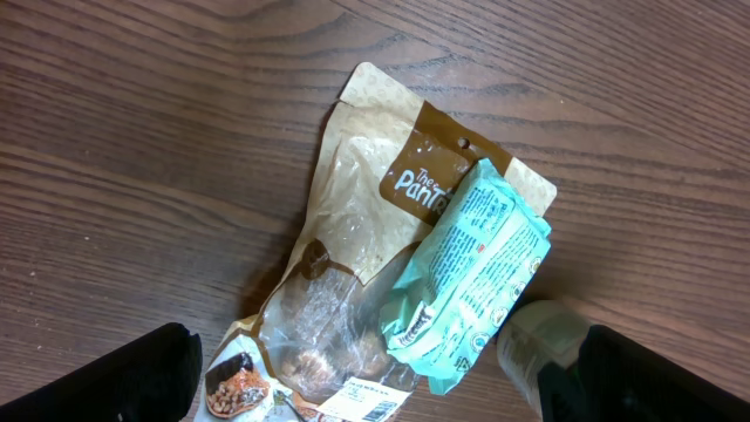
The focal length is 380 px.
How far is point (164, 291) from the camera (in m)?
0.23
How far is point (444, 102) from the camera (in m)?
0.23
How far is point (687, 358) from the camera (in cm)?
31.7
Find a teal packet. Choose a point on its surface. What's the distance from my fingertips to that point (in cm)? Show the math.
Where the fingertips would meet: at (372, 345), depth: about 9.5 cm
Teal packet: at (472, 265), depth: about 21.4 cm
Ahead = object depth - fingertip depth = 21.4 - 9.5 = 11.9 cm
Right of the fingertips: about 5.5 cm
Down from the fingertips: about -0.3 cm
Total distance = sqrt(ahead^2 + right^2 + down^2) = sqrt(11.9^2 + 5.5^2 + (-0.3)^2) = 13.1 cm
